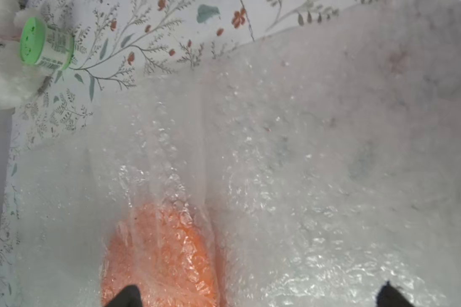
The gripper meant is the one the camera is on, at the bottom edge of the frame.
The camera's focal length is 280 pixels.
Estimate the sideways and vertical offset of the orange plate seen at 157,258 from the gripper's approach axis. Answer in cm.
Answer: left by 9.6 centimeters, down by 11.8 centimeters
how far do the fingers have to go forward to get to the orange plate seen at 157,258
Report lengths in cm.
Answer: 12.8 centimeters
